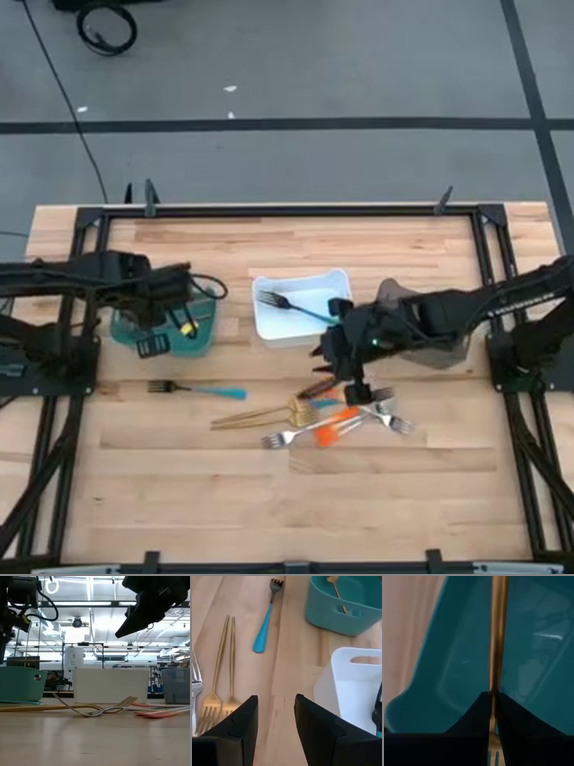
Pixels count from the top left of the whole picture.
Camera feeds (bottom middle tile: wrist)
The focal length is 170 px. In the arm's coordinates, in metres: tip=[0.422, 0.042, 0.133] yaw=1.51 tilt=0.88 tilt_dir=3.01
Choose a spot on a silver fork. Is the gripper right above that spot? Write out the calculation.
Silver fork: pixel (192, 676)
Spot straight below the gripper: (261, 736)
Offset right in the picture ≈ -0.106 m
Offset up in the picture ≈ 0.085 m
Picture right, in the arm's axes = (cos(yaw), sin(yaw)) = (cos(1.51), sin(1.51)) = (0.061, 0.998)
Picture up, in the arm's axes = (-sin(yaw), cos(yaw)) = (-0.998, 0.061)
Move = offset right * picture right + offset up * picture up = -0.106 * (0.061, 0.998) + 0.085 * (-0.998, 0.061) = (-0.091, -0.101) m
Target = tip + move = (0.422, 0.042) + (-0.091, -0.101) = (0.331, -0.059) m
Length of the move = sqrt((-0.091)^2 + (-0.101)^2) = 0.136 m
Lined up (within 0.02 m)? 0.136 >= 0.02, so no
